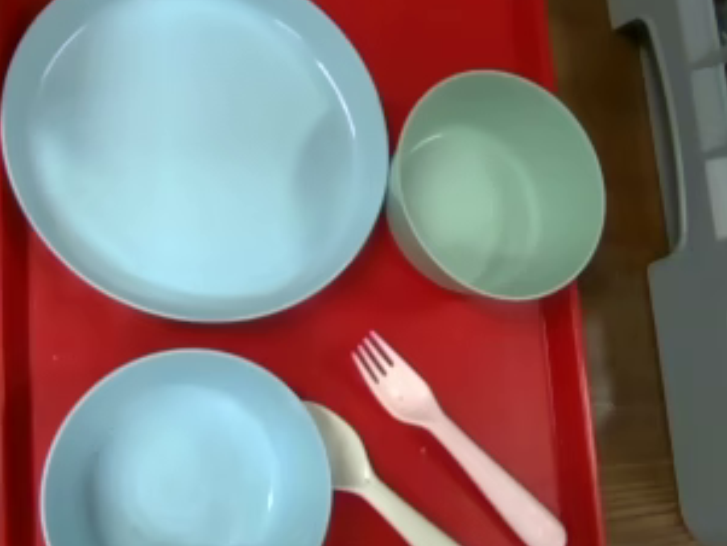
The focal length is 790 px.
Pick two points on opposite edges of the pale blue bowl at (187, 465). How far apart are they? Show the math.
Real span ≈ 12.0 cm
Edges: (42, 497), (329, 497)
Span in pixels = 329 - 42 = 287 px
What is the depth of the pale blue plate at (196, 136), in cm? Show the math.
Real span ≈ 18.4 cm
Edges: (17, 50), (370, 226)
Span in pixels = √((370 - 17)² + (226 - 50)²) = 394 px
Distance from the camera = focal length · real span / span in pixels = 790 · 18.4 / 394 = 36.9 cm
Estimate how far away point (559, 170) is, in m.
0.430
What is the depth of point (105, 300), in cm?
36.9
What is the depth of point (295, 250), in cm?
39.8
